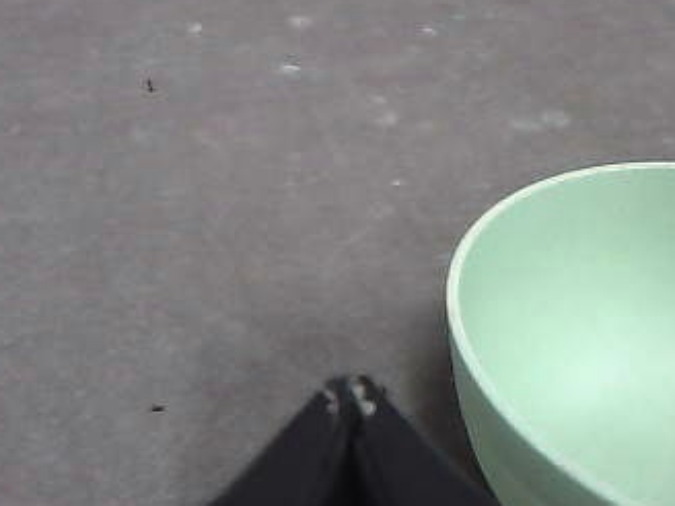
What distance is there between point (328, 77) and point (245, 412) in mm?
266

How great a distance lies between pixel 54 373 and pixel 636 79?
0.359 m

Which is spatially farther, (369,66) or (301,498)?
(369,66)

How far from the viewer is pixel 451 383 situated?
0.316m

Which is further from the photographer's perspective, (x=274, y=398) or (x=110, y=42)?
(x=110, y=42)

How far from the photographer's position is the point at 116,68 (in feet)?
1.732

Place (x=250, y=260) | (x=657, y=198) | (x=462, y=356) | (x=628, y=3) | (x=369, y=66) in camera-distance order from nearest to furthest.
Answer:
(x=462, y=356) < (x=657, y=198) < (x=250, y=260) < (x=369, y=66) < (x=628, y=3)

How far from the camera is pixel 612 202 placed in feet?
0.936

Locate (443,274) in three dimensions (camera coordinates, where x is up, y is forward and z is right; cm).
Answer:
(-0.8, 36.6, 4.2)

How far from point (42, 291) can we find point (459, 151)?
0.205 m

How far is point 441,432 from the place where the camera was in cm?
29.7

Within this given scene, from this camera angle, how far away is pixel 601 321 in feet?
0.967

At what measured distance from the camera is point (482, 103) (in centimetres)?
49.4

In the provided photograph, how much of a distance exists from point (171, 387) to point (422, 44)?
1.055 ft

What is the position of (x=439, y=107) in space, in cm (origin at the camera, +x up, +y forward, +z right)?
(7.7, 48.9, 5.4)

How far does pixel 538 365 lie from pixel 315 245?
0.130 meters

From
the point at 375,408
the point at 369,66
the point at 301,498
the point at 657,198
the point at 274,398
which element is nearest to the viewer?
the point at 301,498

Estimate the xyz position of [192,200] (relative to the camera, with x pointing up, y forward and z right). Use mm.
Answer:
(23, 411, -64)

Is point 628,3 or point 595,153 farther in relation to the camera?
point 628,3

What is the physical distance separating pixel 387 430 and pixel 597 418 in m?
0.192

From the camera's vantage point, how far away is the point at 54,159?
0.442 metres

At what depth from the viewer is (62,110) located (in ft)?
1.589

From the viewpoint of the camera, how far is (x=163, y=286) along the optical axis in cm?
35.8
